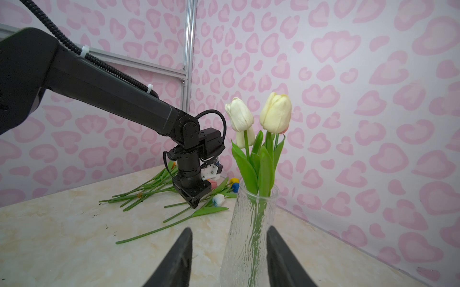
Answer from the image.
**Tell me the along-axis distance from the gripper's tips to the white tulip at (277, 111). I need it in mm.**
120 mm

**Distance the end effector must still advance to draw level with the short cream tulip at (240, 134) in mm?**
166 mm

**how should the end effector move to reach the vase, relative to itself
I need it in mm.**
27 mm to the right, then 206 mm down, then 90 mm forward

**Calculate the end-effector-frame translation, excluding approach, that aligns the gripper with the stem at (127, 240). I need it in mm.**
227 mm to the left, then 259 mm down

**In the gripper's frame, what is the left/right and up/down move toward the white tulip at (277, 111) in mm?**
58 mm to the right, then 36 mm up

**Quick check: fingertips to the stem at (127, 240), along the approach axis, how far in mm?**
173 mm

**Sideways adjustment for the short cream tulip at (240, 134) in mm?**
21 mm to the right

